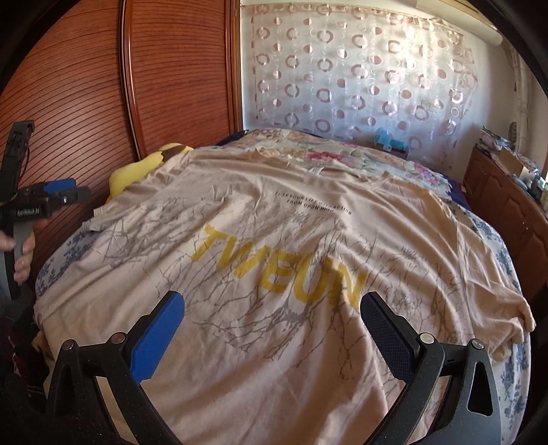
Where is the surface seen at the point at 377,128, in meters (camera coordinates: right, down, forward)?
(0.954, -0.961, 1.627)

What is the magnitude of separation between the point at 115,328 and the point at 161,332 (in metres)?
0.14

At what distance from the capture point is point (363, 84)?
55.60 inches

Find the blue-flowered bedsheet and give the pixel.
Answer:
[507,264]

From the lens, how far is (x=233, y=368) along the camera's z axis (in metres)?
0.15

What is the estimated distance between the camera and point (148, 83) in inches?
23.82

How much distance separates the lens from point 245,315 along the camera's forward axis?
0.620ft

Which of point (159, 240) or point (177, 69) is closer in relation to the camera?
point (159, 240)

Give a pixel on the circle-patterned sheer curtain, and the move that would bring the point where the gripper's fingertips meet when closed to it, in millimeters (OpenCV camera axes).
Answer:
(360,75), offset (754, -1413, 1242)

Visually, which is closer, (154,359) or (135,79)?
(154,359)

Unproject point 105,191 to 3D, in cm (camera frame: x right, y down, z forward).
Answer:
(-68.2, -17.0, 65.0)

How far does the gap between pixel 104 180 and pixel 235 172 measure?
66.9 centimetres

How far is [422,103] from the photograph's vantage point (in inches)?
49.41

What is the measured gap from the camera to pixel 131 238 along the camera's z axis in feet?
0.83

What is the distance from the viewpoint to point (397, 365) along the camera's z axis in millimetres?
64

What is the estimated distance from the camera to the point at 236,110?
122.8cm

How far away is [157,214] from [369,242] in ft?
1.00

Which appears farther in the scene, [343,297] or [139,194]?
[139,194]

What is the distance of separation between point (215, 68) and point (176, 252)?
3.859 ft
